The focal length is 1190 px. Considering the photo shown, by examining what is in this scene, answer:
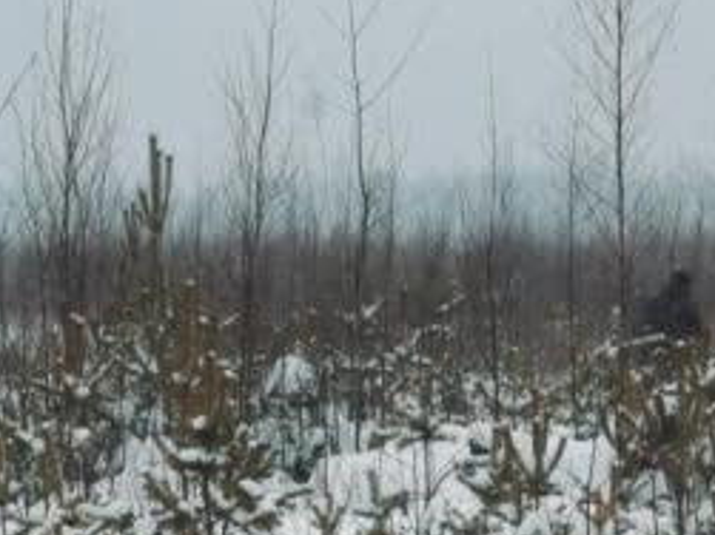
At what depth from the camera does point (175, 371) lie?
7.95 m

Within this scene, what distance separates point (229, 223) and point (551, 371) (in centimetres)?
1309

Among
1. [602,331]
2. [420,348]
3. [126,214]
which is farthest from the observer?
[602,331]

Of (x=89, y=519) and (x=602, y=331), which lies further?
(x=602, y=331)

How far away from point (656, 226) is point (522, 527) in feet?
46.9

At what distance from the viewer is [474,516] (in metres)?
10.1

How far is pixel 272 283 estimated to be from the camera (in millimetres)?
20387

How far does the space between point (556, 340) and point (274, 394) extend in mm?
12870

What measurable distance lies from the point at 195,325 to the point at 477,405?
40.8ft

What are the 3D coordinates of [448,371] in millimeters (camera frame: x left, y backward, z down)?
(-1453, -18808, 1651)

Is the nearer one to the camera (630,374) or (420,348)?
(630,374)

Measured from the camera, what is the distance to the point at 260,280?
62.0 ft

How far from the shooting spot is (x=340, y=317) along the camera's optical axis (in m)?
17.8

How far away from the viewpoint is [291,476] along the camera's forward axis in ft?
48.3

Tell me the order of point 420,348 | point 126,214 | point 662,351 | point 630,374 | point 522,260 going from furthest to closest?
point 522,260 > point 420,348 > point 662,351 > point 126,214 > point 630,374

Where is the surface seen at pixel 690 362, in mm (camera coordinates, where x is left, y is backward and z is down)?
(-2018, -7111, 579)

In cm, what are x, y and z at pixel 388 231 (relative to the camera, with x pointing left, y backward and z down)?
(-43, -1619, -49)

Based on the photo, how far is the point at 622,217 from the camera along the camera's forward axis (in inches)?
409

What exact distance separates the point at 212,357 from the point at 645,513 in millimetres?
4708

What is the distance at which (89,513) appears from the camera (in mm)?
7312

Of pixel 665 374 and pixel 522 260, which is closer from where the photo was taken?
pixel 665 374

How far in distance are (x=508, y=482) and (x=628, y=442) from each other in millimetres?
900

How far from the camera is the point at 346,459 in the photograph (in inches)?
574
